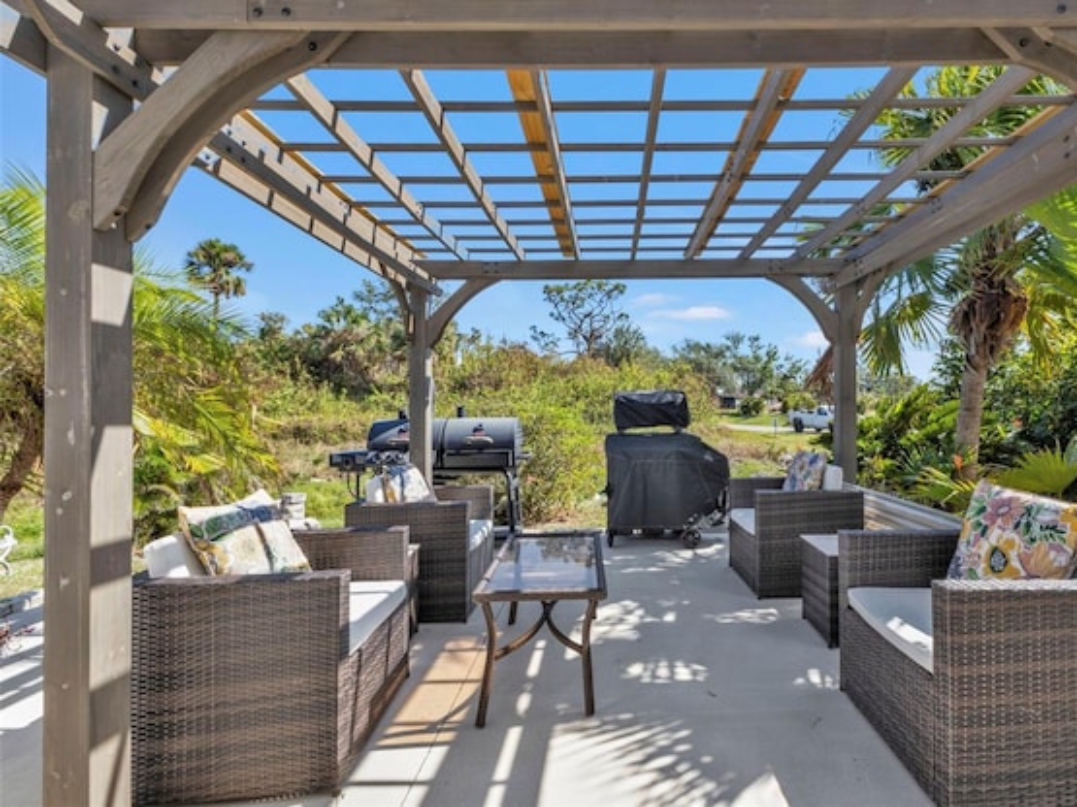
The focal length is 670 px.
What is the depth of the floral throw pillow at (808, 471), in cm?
492.2
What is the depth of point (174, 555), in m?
2.350
